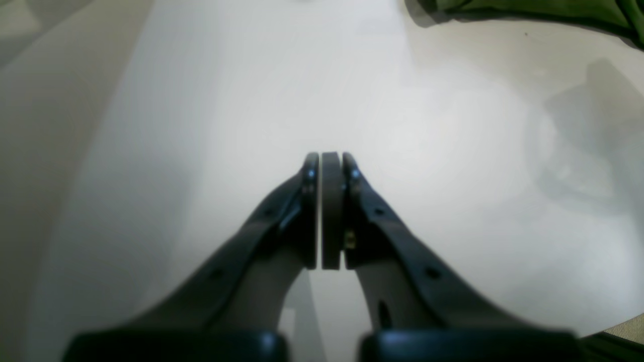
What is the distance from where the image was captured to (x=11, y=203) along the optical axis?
0.251 meters

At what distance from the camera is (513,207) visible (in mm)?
195

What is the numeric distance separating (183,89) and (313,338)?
23.8 cm

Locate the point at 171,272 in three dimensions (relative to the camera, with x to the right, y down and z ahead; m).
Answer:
(-0.129, 0.073, 0.225)

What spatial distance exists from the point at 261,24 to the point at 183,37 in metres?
0.076

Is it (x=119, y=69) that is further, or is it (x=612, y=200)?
(x=119, y=69)

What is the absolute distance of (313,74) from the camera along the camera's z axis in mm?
233

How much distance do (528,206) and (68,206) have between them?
0.379 m

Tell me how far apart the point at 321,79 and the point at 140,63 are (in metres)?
0.176

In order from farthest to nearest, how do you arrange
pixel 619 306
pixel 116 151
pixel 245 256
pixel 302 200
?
pixel 116 151
pixel 619 306
pixel 302 200
pixel 245 256

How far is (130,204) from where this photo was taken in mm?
237

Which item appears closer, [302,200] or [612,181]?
[302,200]

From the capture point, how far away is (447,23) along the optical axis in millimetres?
225

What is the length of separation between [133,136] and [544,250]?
342 millimetres

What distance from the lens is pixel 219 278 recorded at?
61mm

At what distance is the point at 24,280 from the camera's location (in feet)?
0.782

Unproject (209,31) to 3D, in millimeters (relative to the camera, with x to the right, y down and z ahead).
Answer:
(-110, -142, 253)

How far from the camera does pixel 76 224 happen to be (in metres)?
0.239

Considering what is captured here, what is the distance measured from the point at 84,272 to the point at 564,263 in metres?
0.375

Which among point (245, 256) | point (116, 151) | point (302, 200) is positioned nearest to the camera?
point (245, 256)

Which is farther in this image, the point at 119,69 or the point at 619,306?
the point at 119,69

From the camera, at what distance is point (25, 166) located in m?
0.254

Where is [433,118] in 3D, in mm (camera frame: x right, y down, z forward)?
(83, -51, 213)
